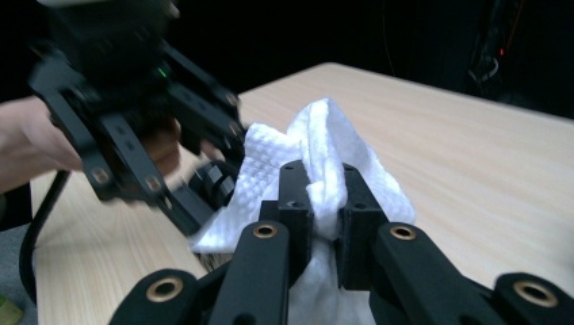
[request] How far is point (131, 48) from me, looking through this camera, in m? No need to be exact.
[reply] around 0.15 m
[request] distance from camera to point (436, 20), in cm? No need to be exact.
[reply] around 145 cm
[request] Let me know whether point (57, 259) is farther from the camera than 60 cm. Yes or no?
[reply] no
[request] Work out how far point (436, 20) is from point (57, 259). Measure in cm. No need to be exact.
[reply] around 172 cm
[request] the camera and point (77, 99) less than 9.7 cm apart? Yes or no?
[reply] no
